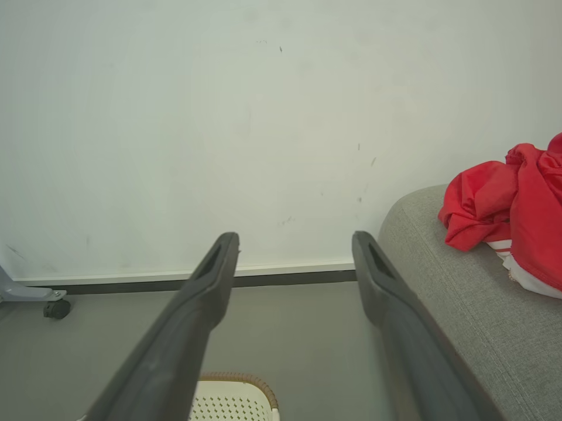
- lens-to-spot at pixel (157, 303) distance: 83.3 cm
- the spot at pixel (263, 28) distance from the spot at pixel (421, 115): 36.3 cm
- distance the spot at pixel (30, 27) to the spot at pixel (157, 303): 70.2 cm
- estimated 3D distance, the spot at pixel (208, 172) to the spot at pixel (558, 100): 78.4 cm
